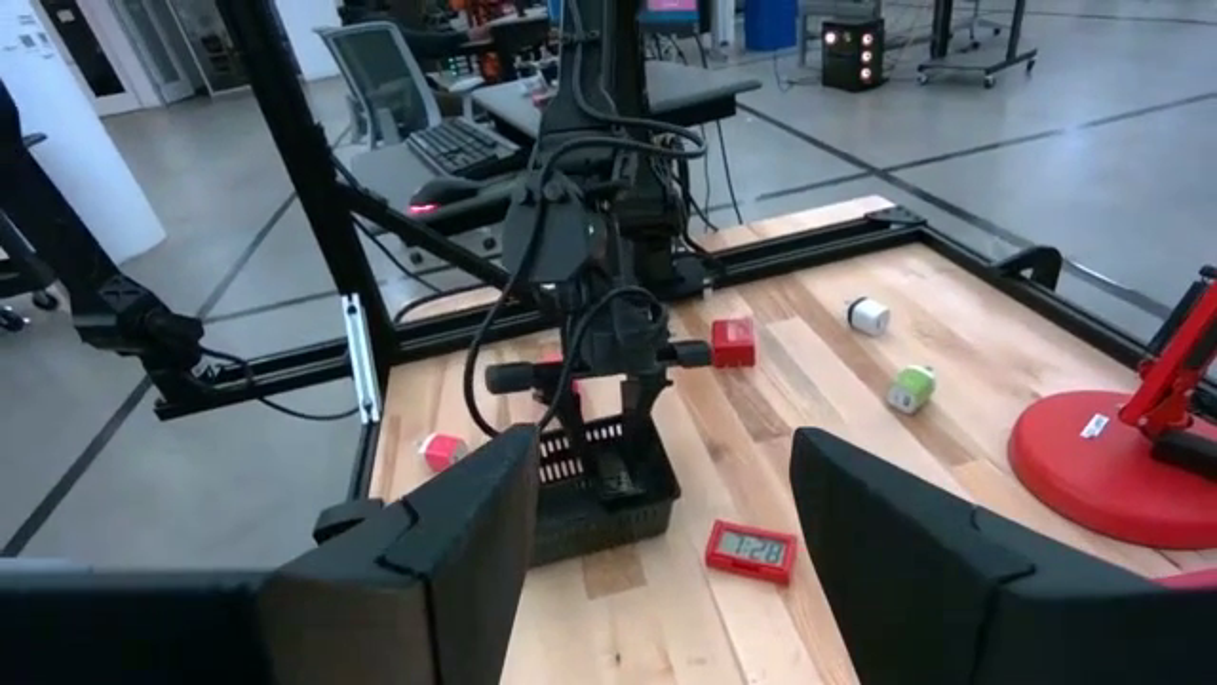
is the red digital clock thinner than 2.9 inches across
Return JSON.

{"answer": true}

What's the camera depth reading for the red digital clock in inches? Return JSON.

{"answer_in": 18}

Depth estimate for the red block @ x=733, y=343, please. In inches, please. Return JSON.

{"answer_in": 26}

